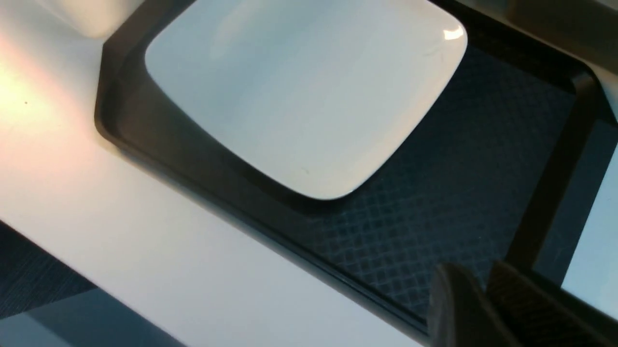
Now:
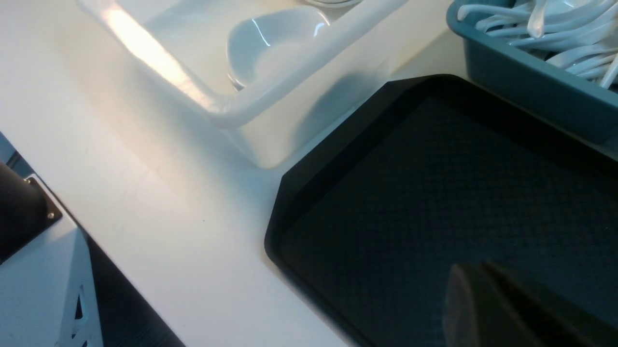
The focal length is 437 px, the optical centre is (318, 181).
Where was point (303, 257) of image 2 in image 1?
[143, 130]
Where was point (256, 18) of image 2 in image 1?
out of view
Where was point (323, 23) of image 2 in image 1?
out of view
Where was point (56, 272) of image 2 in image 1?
out of view
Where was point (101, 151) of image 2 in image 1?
out of view
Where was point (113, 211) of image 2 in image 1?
out of view
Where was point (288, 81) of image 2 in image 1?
out of view
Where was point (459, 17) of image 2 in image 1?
out of view
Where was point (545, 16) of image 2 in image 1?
out of view
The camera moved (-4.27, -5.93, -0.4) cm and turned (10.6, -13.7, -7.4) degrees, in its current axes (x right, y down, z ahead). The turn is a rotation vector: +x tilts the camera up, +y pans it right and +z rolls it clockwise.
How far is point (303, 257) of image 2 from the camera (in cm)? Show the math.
Same point in image 1: (143, 130)
Lens distortion: small
Without the rotation = (143, 130) rotated by (-10.6, 13.7, 7.4) degrees = (259, 198)
Disparity in y = 198 − 257 = -59 px
Pixels from centre = 198 − 181 = 17 px
Depth = (focal length × move down − pixels from centre × move ahead) / disparity = (437 × (-5.93) − 17 × (-0.4)) / (-59) = (-2591.41 − (-6.8)) / (-59) = -2584.61 / (-59) = 43.8 cm
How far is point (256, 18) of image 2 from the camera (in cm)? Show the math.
Same point in image 1: out of view, so can't triangulate
Depth ≈ 52.1 cm
